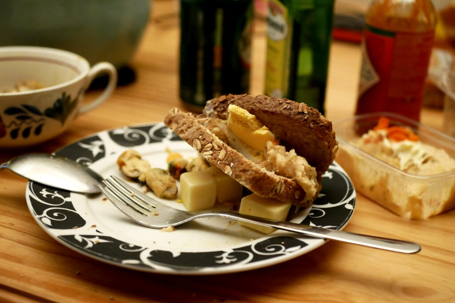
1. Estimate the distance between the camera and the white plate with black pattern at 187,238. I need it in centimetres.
44.7
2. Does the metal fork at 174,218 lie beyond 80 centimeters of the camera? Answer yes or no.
No
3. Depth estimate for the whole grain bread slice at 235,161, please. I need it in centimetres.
45.4
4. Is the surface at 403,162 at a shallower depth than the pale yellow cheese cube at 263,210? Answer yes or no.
No
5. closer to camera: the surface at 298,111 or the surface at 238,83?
surface at 298,111
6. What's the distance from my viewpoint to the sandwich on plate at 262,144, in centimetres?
47.6
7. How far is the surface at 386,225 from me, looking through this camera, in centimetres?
49.4
